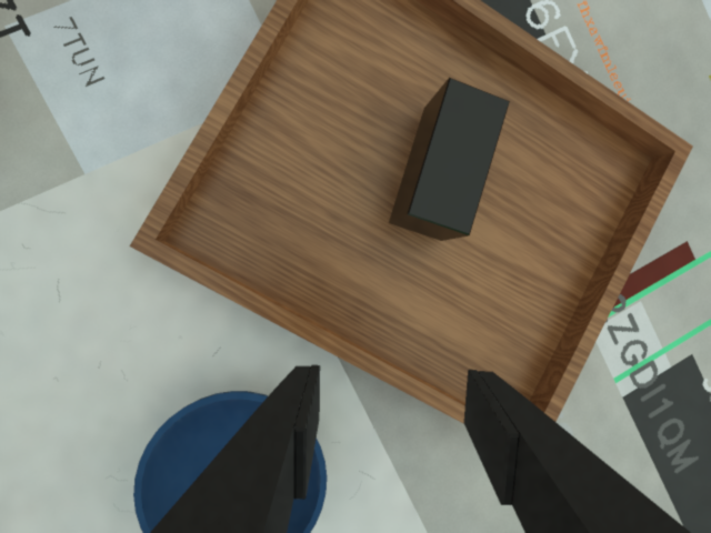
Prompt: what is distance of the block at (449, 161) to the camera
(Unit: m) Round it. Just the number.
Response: 0.19

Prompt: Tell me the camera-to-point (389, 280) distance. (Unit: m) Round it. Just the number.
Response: 0.22

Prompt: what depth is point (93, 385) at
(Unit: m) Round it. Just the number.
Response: 0.20

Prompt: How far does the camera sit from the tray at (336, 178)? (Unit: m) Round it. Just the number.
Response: 0.22

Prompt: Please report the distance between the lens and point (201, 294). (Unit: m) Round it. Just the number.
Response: 0.21

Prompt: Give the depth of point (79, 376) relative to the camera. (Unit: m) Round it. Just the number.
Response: 0.20

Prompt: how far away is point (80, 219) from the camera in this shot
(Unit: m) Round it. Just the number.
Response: 0.20

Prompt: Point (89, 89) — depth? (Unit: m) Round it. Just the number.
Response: 0.20

